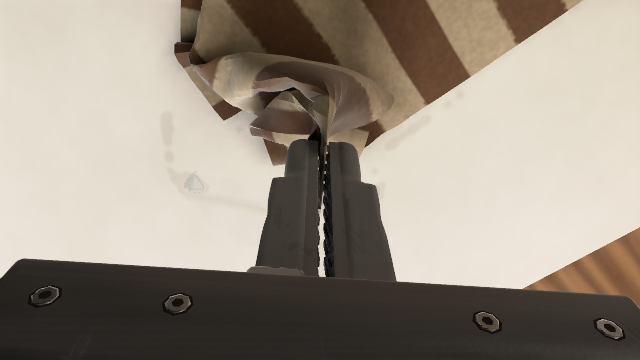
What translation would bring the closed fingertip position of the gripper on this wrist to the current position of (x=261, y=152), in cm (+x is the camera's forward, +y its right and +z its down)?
(7.5, -3.3, -0.9)

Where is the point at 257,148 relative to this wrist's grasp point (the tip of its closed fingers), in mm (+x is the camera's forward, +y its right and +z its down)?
(74, -35, -11)

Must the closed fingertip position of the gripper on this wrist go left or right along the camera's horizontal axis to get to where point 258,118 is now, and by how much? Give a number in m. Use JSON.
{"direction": "left", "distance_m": 0.027}

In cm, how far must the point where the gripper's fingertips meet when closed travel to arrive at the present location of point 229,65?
5.8

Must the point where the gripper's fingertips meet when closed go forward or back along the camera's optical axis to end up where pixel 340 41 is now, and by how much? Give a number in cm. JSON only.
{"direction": "forward", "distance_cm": 3.9}

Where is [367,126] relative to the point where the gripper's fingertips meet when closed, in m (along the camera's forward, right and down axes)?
(0.048, 0.023, -0.020)

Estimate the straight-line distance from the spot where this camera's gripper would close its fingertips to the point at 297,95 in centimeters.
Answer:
2.8

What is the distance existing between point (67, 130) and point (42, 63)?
0.036 metres

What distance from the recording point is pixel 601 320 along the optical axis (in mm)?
74

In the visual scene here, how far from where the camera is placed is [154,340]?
63 millimetres

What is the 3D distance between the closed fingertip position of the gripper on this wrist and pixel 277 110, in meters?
0.030

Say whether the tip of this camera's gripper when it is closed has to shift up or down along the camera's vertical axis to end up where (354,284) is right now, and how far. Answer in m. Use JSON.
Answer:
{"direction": "down", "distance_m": 0.024}

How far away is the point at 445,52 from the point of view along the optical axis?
0.692ft

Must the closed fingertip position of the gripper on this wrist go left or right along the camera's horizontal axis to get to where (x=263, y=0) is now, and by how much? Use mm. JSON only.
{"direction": "left", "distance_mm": 26}

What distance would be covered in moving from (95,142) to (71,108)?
0.021 metres

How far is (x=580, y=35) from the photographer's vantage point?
8.18 inches

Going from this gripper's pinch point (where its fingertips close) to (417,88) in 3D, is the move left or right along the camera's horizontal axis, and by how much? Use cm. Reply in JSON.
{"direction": "right", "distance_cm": 4.9}

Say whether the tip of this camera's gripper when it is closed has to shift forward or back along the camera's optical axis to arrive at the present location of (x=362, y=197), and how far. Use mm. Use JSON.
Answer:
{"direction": "back", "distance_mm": 39}

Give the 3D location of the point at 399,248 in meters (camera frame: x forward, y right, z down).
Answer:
(0.273, 0.050, 0.043)

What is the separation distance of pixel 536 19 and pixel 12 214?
306 mm
